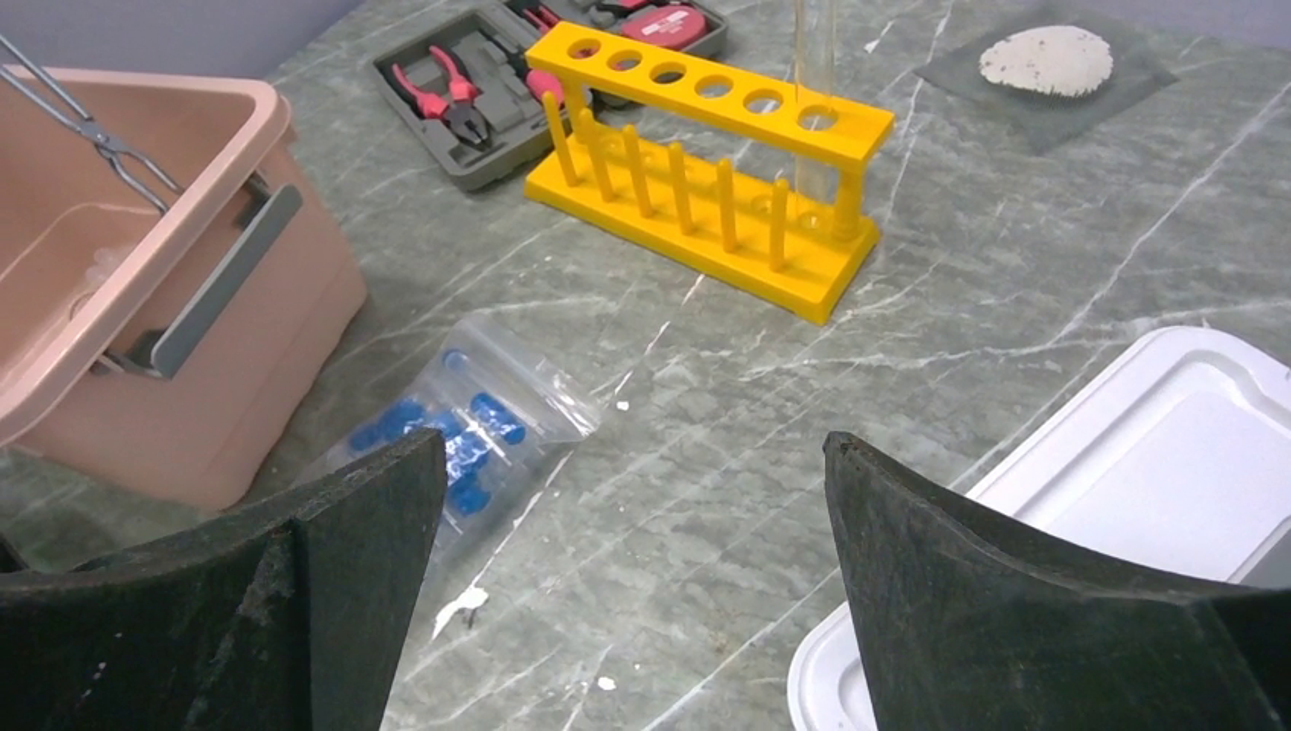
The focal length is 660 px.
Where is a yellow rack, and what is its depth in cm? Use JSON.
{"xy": [705, 224], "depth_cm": 41.8}
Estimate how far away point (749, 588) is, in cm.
30.9
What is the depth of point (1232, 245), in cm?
36.9
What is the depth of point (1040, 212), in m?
0.402
